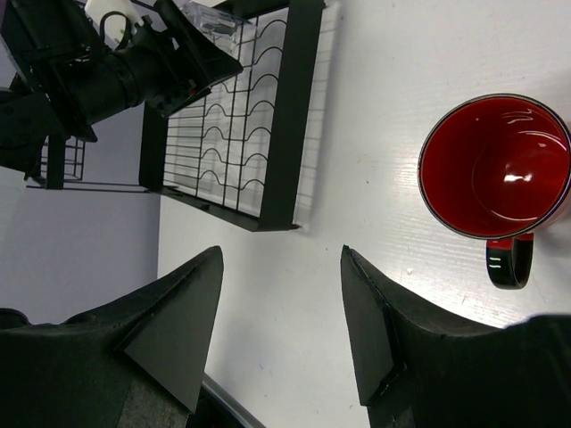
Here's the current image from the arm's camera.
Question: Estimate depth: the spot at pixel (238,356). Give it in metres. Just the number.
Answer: 0.553

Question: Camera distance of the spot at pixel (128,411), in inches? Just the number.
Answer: 2.8

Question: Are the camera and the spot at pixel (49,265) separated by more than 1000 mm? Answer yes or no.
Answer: No.

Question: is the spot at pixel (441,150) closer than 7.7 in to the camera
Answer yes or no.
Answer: No.

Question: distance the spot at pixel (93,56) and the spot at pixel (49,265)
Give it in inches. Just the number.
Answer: 20.9

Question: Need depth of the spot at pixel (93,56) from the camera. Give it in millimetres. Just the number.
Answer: 325

